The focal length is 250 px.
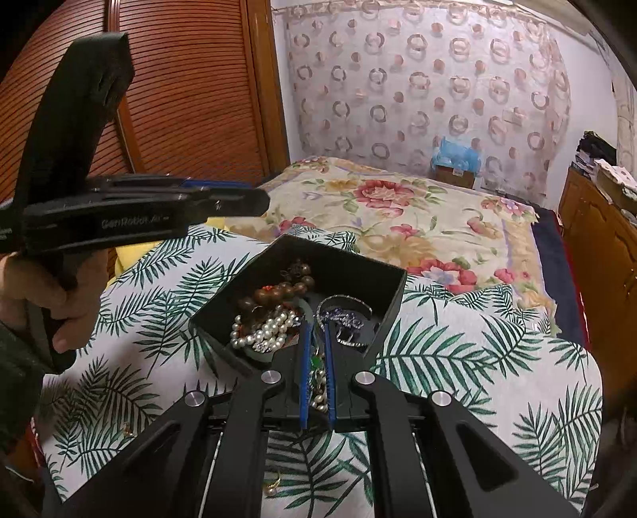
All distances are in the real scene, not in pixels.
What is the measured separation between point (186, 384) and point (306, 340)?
16.1cm

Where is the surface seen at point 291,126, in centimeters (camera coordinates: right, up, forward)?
(-24.0, 131.1, 199.2)

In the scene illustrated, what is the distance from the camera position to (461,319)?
0.659 feet

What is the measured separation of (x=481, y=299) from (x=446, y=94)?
164.6cm

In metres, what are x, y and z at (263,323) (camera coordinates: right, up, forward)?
(-0.046, -0.046, 0.201)

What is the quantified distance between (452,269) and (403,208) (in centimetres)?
39.3

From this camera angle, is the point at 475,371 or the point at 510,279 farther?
the point at 510,279

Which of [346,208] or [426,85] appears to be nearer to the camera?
[346,208]

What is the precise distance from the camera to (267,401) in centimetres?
7.1

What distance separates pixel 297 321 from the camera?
0.666ft

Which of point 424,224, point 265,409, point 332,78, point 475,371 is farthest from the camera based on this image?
point 332,78

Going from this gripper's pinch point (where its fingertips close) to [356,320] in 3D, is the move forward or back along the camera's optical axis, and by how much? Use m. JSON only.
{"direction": "forward", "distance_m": 0.076}

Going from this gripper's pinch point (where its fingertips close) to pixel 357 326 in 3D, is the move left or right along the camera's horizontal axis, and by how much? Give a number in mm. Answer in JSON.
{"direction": "right", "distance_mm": 32}

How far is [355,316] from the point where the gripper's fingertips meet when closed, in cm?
8.8

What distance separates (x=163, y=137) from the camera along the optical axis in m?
0.689

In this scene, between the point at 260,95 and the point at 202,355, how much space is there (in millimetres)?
1292

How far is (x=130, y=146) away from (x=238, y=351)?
852 millimetres

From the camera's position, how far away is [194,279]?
11.49 inches

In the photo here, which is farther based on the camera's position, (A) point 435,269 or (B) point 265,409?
(A) point 435,269

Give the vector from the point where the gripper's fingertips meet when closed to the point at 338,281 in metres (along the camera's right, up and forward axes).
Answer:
(0.018, 0.025, 0.098)

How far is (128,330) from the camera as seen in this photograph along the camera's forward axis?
9.28 inches

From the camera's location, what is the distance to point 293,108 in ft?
6.149

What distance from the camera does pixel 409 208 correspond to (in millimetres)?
927

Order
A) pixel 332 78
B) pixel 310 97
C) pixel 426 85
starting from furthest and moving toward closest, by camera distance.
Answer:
pixel 310 97
pixel 332 78
pixel 426 85

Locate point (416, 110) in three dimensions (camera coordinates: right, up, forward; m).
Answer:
(0.740, 1.183, 1.454)

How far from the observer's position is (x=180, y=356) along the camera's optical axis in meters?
0.208

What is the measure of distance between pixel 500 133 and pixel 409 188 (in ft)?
3.594
